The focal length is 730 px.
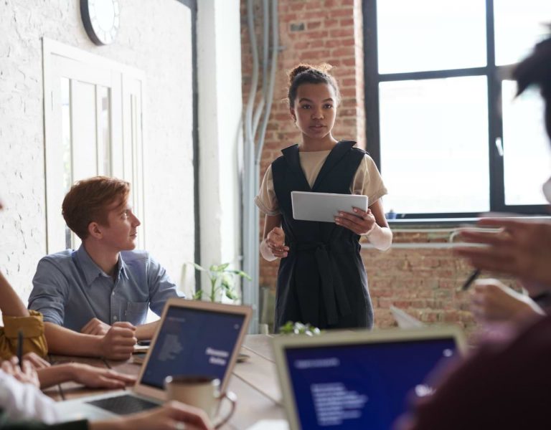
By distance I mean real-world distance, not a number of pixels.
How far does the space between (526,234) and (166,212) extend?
13.2 feet

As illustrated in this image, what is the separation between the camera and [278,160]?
3.02 metres

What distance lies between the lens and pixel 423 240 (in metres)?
5.31

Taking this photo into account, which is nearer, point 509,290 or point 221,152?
point 509,290

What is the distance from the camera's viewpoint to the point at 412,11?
559 centimetres

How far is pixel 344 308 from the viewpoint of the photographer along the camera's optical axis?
2.83 m

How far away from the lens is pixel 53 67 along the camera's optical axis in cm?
359

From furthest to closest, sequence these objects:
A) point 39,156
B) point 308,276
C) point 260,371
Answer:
1. point 39,156
2. point 308,276
3. point 260,371

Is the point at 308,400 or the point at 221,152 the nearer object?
the point at 308,400

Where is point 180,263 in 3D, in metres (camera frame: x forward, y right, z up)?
(4.98, -0.65, -0.33)

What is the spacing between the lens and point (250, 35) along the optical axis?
18.3ft

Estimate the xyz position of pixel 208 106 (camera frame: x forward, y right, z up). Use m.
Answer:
(5.24, -0.48, 0.78)

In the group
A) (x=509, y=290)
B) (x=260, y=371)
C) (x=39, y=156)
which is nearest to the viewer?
(x=509, y=290)

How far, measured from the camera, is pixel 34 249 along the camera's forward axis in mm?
3402

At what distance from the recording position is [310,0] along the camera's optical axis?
550 cm

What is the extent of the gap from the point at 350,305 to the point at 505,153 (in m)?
2.99

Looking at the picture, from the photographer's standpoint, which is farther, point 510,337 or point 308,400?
point 308,400

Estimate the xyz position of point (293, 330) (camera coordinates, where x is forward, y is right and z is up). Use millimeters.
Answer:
(1588, 40, -250)

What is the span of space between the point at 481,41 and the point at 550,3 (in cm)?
54

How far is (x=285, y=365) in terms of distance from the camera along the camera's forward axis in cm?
106

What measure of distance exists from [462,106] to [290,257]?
120 inches

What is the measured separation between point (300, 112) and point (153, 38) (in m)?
1.97

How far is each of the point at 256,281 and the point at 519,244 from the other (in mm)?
4604
